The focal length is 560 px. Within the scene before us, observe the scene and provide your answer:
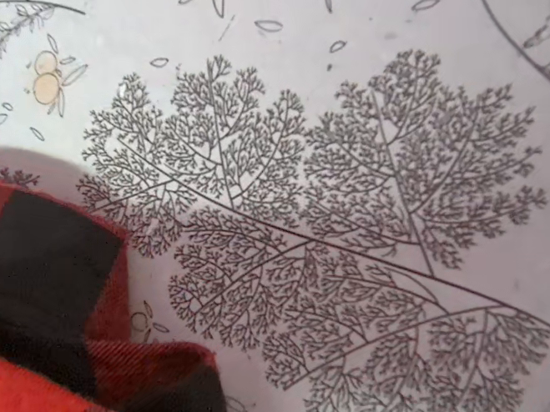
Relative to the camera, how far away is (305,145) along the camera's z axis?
15.4cm

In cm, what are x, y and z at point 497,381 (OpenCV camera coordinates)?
(4.9, 3.8, 14.0)

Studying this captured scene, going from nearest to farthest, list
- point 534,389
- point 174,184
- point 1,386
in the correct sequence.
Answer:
point 1,386 < point 534,389 < point 174,184

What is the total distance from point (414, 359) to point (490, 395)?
0.67 inches

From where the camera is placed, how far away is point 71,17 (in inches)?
6.84

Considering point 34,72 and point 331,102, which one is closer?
point 331,102

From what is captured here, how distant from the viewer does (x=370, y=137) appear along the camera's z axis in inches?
5.91

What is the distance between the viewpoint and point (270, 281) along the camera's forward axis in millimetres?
153

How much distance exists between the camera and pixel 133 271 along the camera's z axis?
0.533 ft

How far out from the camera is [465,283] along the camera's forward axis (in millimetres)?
143

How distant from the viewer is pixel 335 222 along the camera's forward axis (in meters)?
0.150

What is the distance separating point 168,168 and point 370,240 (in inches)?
2.32

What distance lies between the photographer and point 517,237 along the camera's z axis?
0.141 m

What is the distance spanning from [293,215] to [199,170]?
29mm

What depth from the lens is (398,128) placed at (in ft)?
0.488

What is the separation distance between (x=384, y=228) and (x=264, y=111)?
43 mm

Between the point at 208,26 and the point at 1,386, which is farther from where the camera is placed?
the point at 208,26

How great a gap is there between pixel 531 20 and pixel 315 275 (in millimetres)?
73

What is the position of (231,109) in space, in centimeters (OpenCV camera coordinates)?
(-1.3, -2.5, 15.9)

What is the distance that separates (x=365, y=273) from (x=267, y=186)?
3.3 centimetres

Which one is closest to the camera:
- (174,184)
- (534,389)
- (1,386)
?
(1,386)

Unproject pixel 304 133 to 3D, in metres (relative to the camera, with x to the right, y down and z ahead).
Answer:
(0.006, -0.018, 0.154)

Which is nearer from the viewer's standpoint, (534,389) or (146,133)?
(534,389)
